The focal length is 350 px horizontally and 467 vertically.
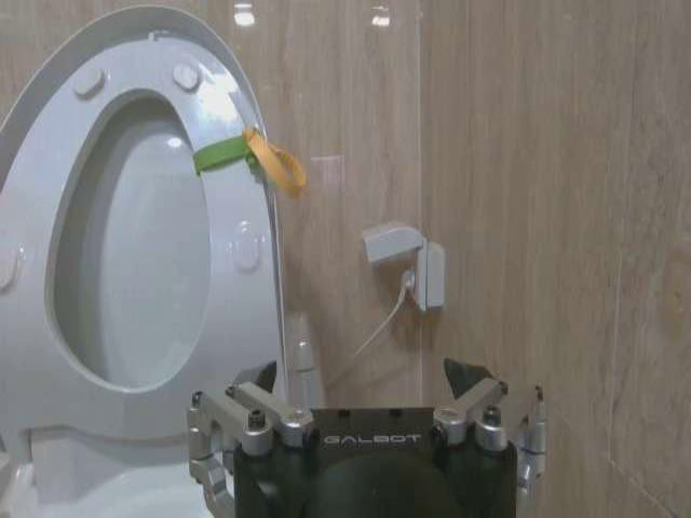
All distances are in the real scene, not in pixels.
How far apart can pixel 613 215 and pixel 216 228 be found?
1.420 feet

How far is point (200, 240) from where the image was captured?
498 mm

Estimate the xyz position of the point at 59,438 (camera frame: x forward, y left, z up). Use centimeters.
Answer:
(42.9, 36.1, -15.9)

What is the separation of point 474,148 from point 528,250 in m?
0.19

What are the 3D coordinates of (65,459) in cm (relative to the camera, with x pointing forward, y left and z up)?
(43.5, 35.9, -18.1)

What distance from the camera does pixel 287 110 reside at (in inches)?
31.62

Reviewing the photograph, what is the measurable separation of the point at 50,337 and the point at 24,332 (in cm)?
2.7

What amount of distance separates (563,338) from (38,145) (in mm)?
691

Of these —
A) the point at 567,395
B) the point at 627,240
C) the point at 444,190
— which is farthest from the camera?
the point at 444,190

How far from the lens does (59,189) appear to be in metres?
0.46

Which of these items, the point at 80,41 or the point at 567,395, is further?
the point at 80,41

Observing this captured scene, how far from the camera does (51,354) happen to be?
16.72 inches

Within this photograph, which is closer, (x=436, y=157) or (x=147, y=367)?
(x=147, y=367)

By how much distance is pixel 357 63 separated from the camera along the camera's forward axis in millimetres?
810

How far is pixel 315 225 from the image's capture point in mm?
833

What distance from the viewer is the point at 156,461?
1.466ft

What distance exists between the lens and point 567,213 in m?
0.37

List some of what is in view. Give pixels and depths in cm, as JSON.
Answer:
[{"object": "raised lid", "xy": [129, 270], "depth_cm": 49.9}]
